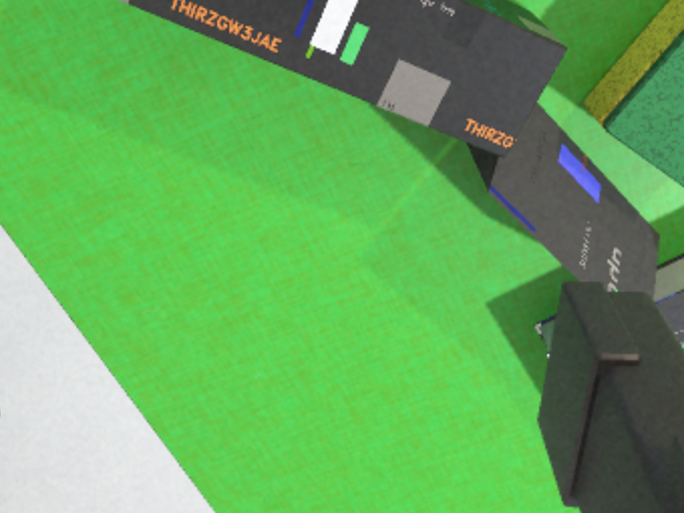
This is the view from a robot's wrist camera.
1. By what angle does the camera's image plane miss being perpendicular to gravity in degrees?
31°
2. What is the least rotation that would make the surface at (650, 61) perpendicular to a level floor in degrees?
3°
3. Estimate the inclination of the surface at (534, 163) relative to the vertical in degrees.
30°
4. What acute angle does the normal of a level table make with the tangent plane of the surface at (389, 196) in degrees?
90°
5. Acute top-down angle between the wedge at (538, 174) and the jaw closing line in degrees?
44°
